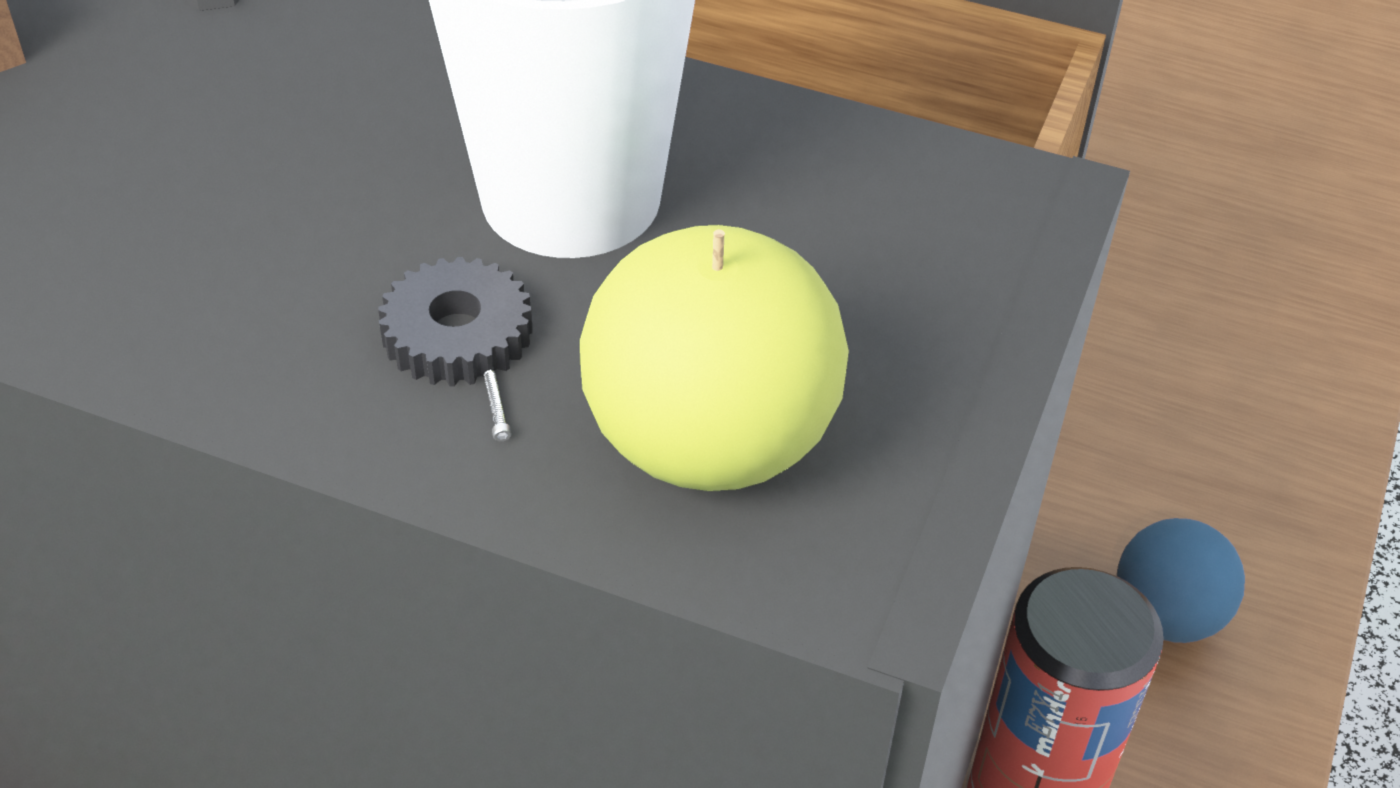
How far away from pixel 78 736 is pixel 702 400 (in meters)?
0.314

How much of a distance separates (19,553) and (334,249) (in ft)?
0.437

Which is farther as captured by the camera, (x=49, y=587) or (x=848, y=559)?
(x=49, y=587)

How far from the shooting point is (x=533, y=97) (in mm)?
425

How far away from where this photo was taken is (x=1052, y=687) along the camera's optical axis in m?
0.605

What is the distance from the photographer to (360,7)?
1.810 ft

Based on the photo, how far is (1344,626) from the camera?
0.777 metres

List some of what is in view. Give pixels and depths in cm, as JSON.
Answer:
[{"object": "ball", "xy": [1185, 576], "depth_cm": 73.2}]

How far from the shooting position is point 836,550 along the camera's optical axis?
407 millimetres

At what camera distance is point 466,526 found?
1.342ft

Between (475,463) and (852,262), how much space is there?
0.123 metres

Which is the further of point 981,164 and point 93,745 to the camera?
point 93,745

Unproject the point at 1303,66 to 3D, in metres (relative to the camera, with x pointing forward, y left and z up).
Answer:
(1.066, -0.374, 0.203)

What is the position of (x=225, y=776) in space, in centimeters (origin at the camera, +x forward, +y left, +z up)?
(55.7, 15.4, -12.4)

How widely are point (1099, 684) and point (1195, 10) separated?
25.22 inches

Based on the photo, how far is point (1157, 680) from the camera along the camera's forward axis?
2.478ft

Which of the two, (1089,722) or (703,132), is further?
(1089,722)

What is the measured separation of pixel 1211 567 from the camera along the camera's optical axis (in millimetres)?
733
